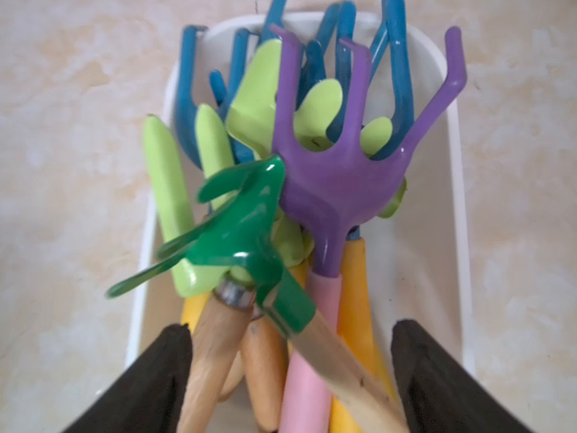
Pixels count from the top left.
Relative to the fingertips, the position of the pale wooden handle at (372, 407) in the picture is lower.
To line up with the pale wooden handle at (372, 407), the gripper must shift right.
